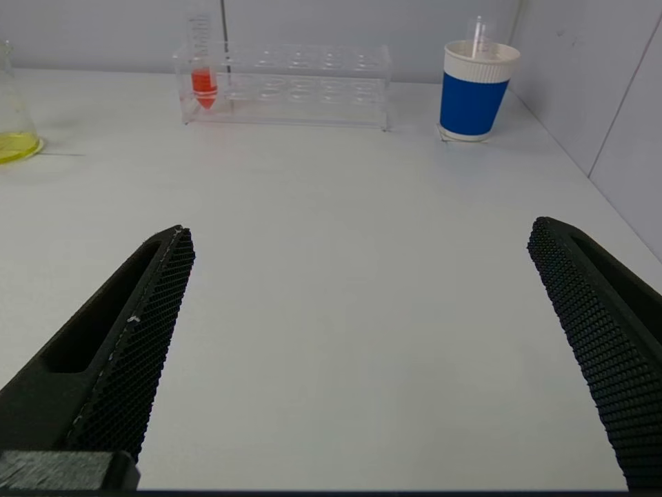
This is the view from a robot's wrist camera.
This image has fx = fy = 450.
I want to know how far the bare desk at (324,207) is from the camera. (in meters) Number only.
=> 0.390
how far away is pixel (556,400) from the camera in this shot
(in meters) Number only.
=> 0.245
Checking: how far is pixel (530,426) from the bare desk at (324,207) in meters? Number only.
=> 0.231
